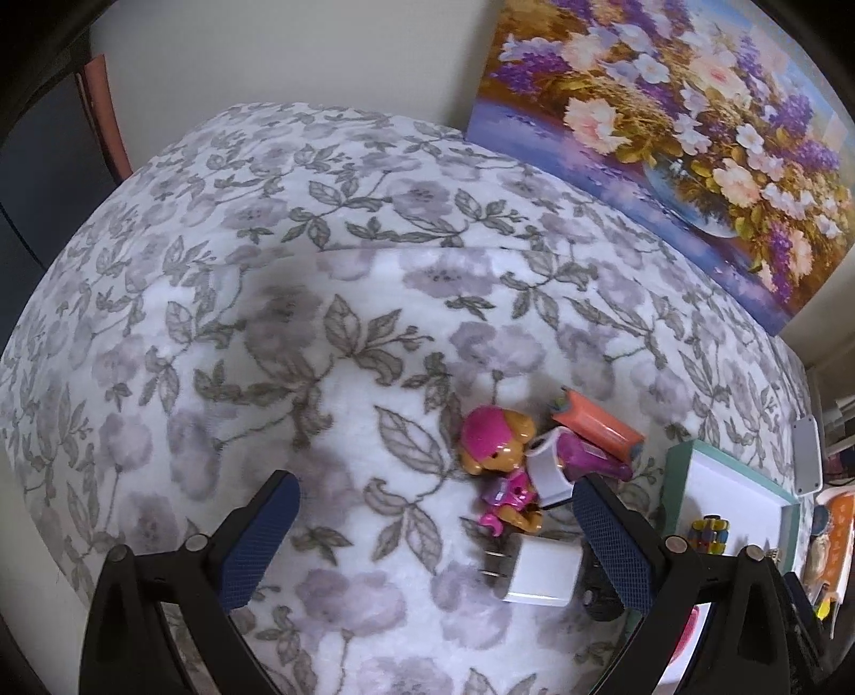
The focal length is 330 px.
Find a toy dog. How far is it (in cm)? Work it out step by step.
Position in the image: (500, 460)
Edge pixels: (460, 434), (525, 451)
Apparent size = sqrt((525 - 460)**2 + (451 - 434)**2) = 67 px
Real size ~ 3.8 cm
Distance from the camera = focal length * real size / apparent size = 330 * 3.8 / 67 = 18.7 cm
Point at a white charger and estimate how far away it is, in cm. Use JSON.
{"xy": [543, 578], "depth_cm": 15.1}
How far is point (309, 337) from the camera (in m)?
0.21
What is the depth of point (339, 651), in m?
0.14
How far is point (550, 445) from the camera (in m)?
0.17
